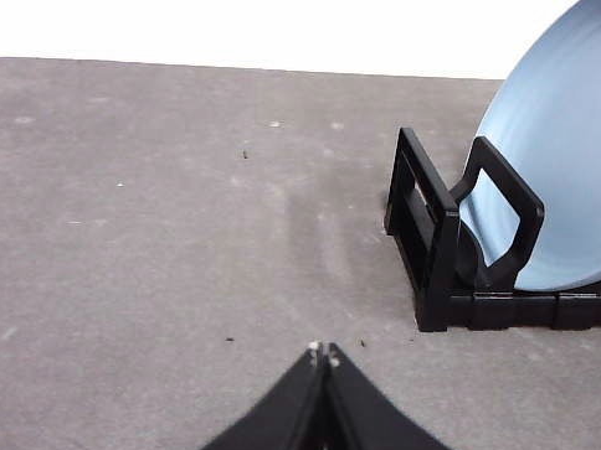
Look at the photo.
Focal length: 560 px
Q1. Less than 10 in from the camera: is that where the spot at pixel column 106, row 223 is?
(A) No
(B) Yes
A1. (A)

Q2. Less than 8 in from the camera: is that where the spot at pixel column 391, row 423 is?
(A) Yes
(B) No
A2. (A)

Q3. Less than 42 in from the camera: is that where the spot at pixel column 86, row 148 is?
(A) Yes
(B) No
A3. (A)

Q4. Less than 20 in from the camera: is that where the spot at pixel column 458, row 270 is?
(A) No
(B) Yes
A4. (B)

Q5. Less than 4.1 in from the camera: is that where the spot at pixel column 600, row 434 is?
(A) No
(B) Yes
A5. (A)

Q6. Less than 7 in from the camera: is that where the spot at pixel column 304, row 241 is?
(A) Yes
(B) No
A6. (B)

